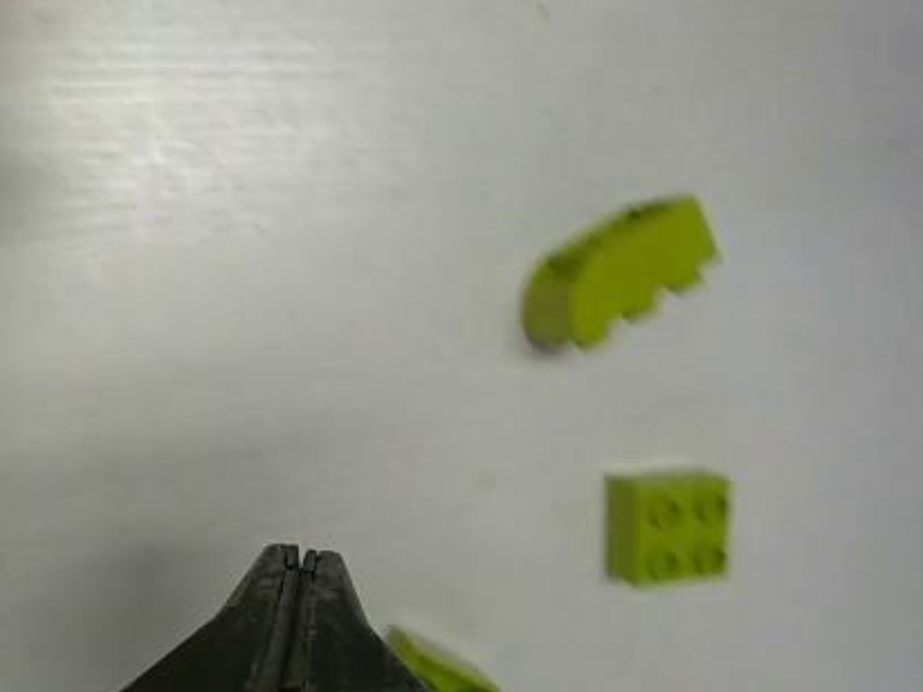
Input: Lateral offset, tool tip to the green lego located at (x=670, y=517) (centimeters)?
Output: I'd say 10.5 centimetres to the right.
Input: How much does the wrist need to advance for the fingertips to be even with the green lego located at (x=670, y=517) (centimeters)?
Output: 7.5 centimetres along the approach axis.
